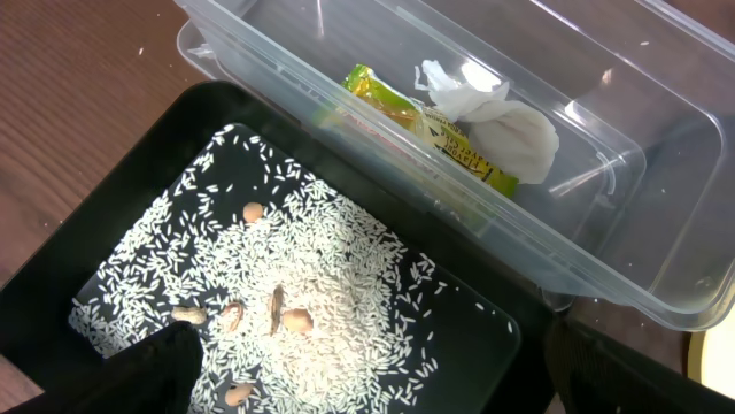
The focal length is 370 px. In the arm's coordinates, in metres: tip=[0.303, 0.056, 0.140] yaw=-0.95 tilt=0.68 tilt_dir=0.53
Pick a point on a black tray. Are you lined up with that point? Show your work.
Black tray: pixel (47, 350)
Where the gripper would land, going straight down: (350, 312)
Gap right in the picture: about -0.176 m
Gap up in the picture: about -0.023 m
Picture right, in the arm's axes = (cos(yaw), sin(yaw)) = (cos(-0.95), sin(-0.95)) = (0.582, -0.813)
Picture up, in the arm's axes = (-sin(yaw), cos(yaw)) = (0.813, 0.582)
Move = gap right * picture right + gap up * picture up = -0.176 * (0.582, -0.813) + (-0.023) * (0.813, 0.582) = (-0.121, 0.130) m
Target = tip + move = (0.303, 0.056) + (-0.121, 0.130) = (0.182, 0.186) m
Length of the move = sqrt((-0.121)^2 + 0.130^2) = 0.178 m
Lined up (within 0.02 m)? 0.178 >= 0.02, so no
